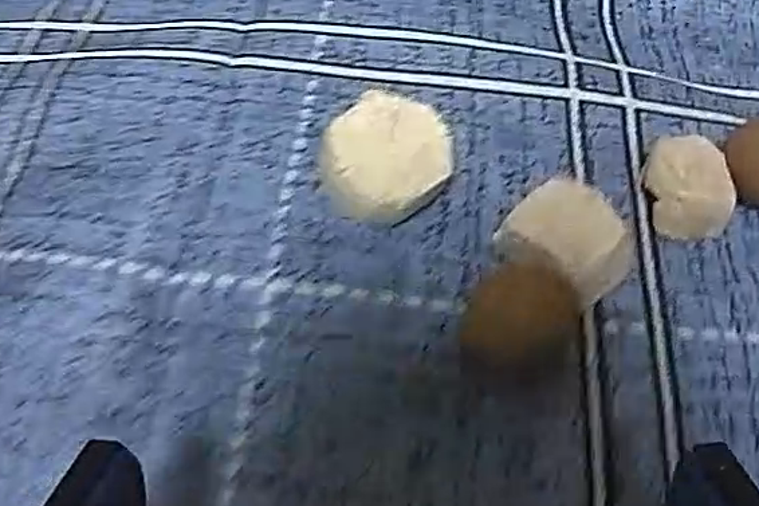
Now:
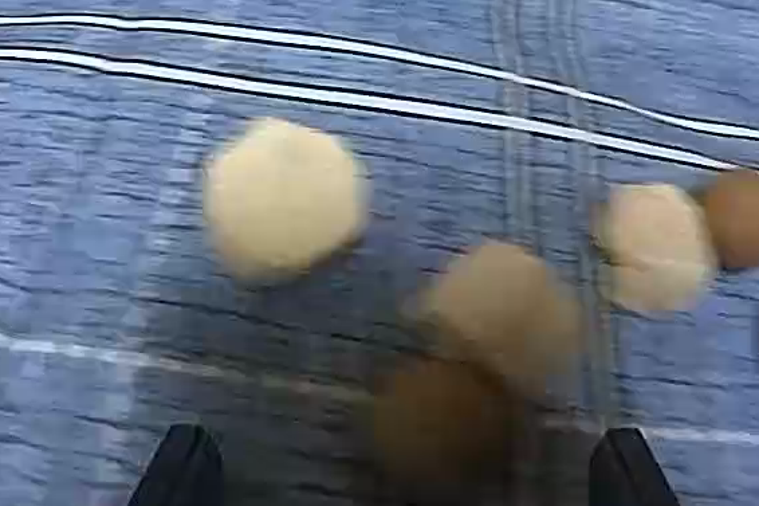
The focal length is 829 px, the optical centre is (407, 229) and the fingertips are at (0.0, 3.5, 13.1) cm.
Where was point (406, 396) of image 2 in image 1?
[493, 295]
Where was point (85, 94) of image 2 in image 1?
[212, 83]
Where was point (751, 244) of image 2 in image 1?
out of view
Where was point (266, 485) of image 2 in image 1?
[385, 374]
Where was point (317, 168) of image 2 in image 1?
[411, 134]
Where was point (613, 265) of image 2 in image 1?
[657, 201]
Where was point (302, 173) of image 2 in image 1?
[400, 139]
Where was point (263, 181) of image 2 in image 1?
[368, 146]
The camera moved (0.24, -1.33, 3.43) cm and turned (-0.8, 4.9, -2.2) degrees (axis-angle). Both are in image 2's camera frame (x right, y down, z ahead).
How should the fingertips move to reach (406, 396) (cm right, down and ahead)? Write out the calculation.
In image 1: (493, 295)
Lens distortion: small
Corrected for the turn = (493, 295) rotated by (0.8, -4.9, 2.2) degrees = (419, 285)
Shift in y = 285 - 396 = -111 px
Pixels from centre = 285 - 229 = 56 px
Depth = (focal length × move down - pixels from centre × move ahead) / shift = (829 × (-1.33) - 56 × 3.43) / (-111) = (-1102.57 - 192.08) / (-111) = -1294.65 / (-111) = 11.7 cm
Right of the camera = (x - centre x) × depth / focal length = (406 - 407) × 11.7 / 829 = 0.0 cm
Down from the camera = (y - centre y) × depth / focal length = (396 - 229) × 11.7 / 829 = 2.4 cm
Offset = (right, down, depth) - fingertips = (0.0, 2.4, 11.7) - (0.0, 3.5, 13.1) = (0.0, -1.1, -1.4) cm
Is that point where the fingertips would close? maybe
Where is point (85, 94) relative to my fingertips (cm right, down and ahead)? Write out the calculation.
In image 1: (212, 83)
Lens distortion: too large to triangulate
Depth ≈ 15.7 cm
Right of the camera ≈ -6.5 cm
Down from the camera ≈ -2.7 cm
Offset = (right, down, depth) - fingertips = (-6.5, -2.7, 15.7) - (0.0, 3.5, 13.1) = (-6.5, -6.2, 2.6) cm
Is that point where the fingertips would close? no
